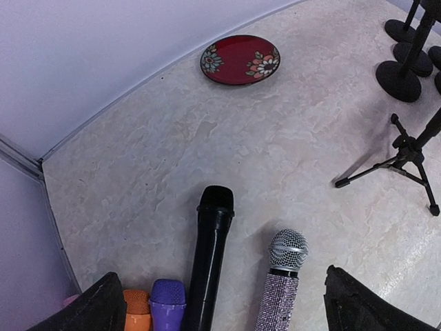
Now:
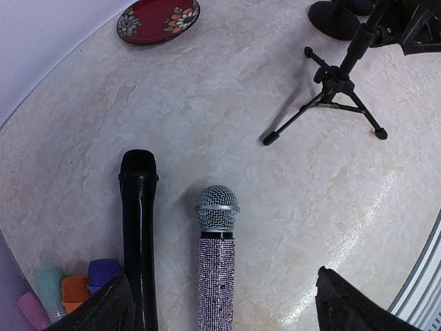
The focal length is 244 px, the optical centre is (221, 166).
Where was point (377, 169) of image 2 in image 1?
[423, 228]
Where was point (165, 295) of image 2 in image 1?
[219, 320]
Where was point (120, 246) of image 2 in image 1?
[185, 270]
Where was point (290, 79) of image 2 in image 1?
[358, 138]
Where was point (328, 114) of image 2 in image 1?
[387, 174]
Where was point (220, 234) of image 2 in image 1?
[288, 272]
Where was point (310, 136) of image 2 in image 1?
[370, 192]
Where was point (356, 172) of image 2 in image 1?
[405, 229]
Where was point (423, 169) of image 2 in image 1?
out of view
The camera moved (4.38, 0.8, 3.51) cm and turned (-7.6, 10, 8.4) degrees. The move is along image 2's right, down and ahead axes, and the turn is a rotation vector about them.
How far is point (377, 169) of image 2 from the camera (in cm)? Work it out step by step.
In image 1: (423, 228)
Lens distortion: too large to triangulate
Depth ≈ 30.1 cm
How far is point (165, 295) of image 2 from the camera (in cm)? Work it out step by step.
In image 1: (219, 320)
Lens distortion: too large to triangulate
Depth ≈ 26.6 cm
